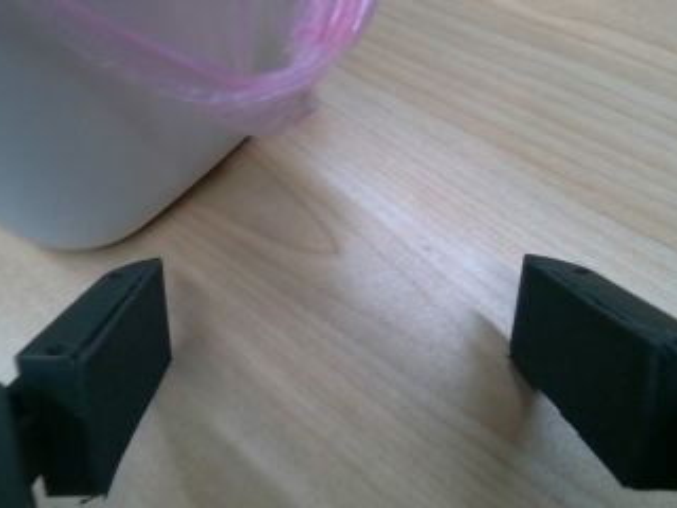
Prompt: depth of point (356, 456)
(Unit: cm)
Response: I'd say 9.5cm.

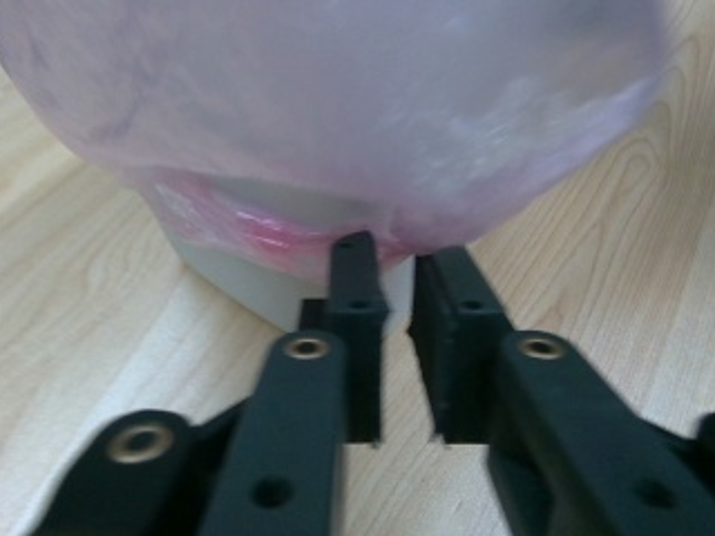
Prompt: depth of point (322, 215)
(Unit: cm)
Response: I'd say 10.0cm.

